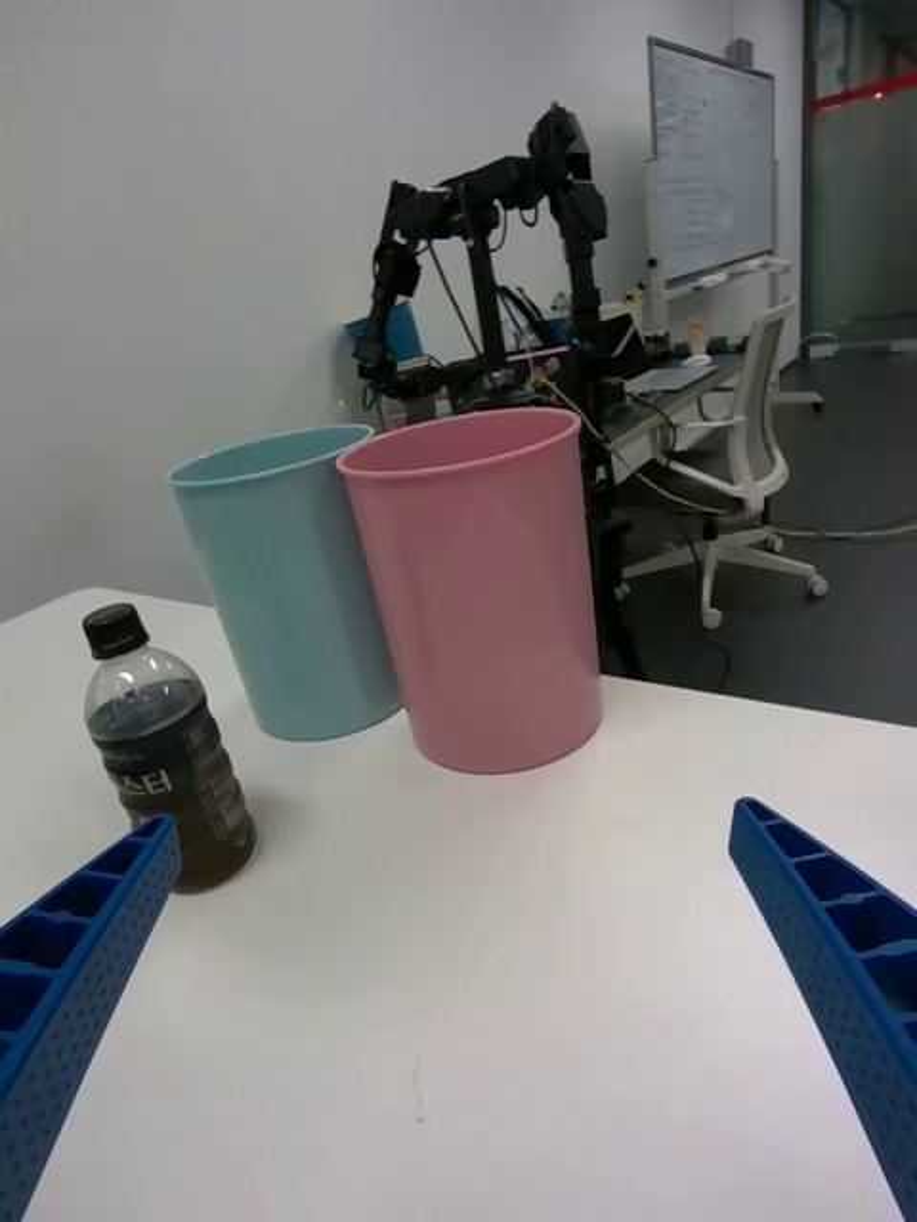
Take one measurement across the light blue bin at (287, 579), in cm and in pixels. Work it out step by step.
Physical size ≈ 26.6 cm
Edge pixels: (268, 437), (313, 739)
Apparent size = sqrt((313 - 268)^2 + (739 - 437)^2) = 305 px
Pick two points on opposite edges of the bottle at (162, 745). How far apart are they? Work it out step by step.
Physical size ≈ 6.6 cm
Edge pixels: (105, 767), (216, 725)
Apparent size = sqrt((216 - 105)^2 + (767 - 725)^2) = 119 px
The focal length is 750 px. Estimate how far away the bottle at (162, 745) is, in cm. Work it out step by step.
Depth = focal length * physical size / apparent size = 750 * 6.6 / 119 = 41.6 cm
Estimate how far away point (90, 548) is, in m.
1.63
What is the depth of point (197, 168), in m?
1.71
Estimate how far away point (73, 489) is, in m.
1.58
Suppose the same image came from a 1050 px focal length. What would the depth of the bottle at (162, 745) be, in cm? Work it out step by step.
Depth = focal length * physical size / apparent size = 1050 * 6.6 / 119 = 58.2 cm
